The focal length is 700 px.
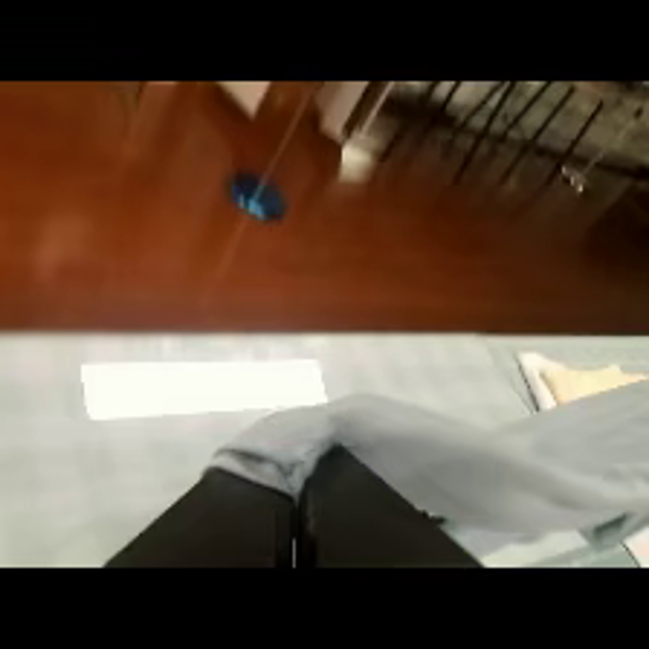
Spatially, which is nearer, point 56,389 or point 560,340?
point 56,389

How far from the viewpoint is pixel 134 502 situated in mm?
670

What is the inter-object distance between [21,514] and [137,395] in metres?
0.18

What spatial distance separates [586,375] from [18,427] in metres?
0.97

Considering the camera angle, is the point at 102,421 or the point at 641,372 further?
the point at 641,372

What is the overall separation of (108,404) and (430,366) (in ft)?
1.66

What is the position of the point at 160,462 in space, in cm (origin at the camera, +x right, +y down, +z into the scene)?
(-14.5, 13.0, 71.3)

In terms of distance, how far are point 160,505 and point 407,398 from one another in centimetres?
41.0

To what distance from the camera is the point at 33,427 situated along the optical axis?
670mm

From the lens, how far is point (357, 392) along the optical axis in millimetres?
926

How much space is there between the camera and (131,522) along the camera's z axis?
2.148 ft

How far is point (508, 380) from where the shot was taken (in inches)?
43.99

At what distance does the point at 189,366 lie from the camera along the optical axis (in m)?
0.82

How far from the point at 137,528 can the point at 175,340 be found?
25.0 centimetres

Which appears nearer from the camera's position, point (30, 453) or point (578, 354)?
point (30, 453)

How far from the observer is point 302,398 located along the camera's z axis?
0.87 m

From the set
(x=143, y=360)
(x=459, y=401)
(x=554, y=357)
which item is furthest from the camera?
(x=554, y=357)

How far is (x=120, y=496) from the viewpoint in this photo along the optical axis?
667mm

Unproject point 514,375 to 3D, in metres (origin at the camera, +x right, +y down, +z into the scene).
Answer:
(0.345, 0.064, 1.134)

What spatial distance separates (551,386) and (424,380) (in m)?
0.28

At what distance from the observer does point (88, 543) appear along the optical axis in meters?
0.62

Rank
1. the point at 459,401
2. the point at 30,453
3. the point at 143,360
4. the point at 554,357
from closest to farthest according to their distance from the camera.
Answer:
the point at 30,453
the point at 143,360
the point at 459,401
the point at 554,357

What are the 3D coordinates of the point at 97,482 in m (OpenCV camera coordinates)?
(-0.196, 0.140, 0.665)
